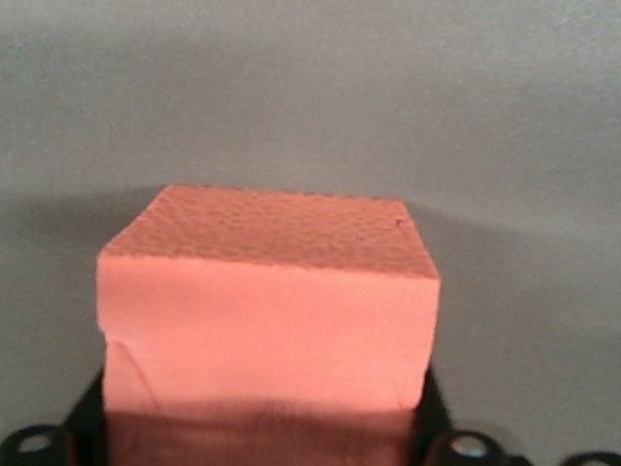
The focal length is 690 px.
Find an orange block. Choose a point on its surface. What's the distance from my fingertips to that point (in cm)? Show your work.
Where the fingertips would meet: pixel (270, 406), depth: about 16.4 cm
Orange block: pixel (266, 316), depth: about 12.1 cm
Forward = object depth - fingertip depth = 12.1 - 16.4 = -4.3 cm
Right of the fingertips: about 0.2 cm
Down from the fingertips: about -3.2 cm
Distance = sqrt(forward^2 + right^2 + down^2) = sqrt((-4.3)^2 + 0.2^2 + (-3.2)^2) = 5.4 cm
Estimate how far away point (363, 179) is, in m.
0.170
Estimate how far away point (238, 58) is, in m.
0.165
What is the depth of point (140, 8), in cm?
16.4
